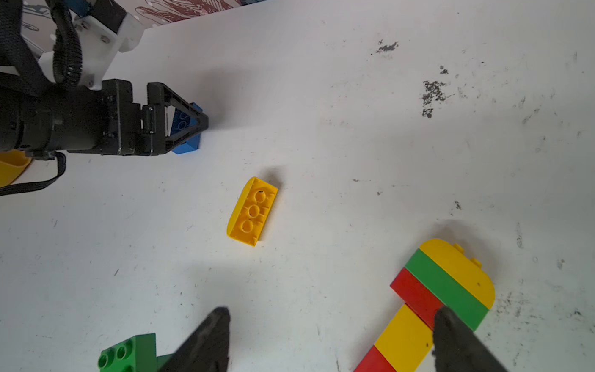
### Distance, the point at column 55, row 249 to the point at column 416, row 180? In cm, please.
49.9

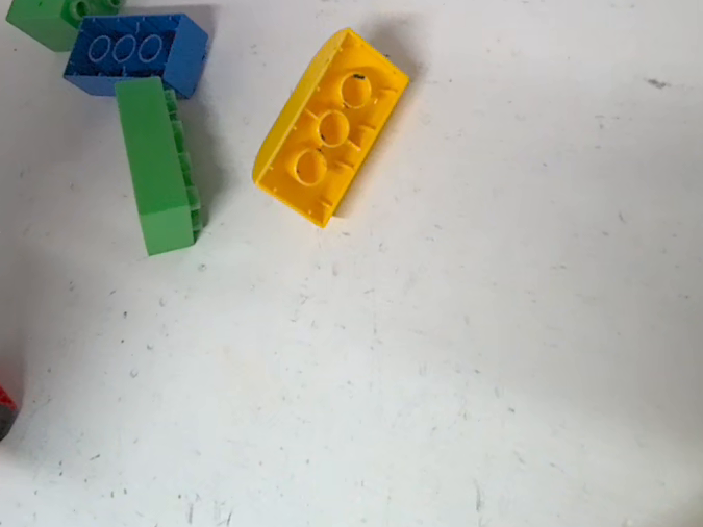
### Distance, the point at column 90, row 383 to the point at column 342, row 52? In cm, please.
17.0

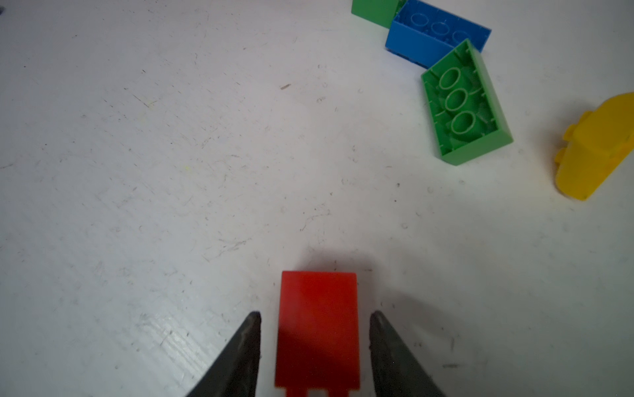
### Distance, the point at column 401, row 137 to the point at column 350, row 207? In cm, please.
6.1

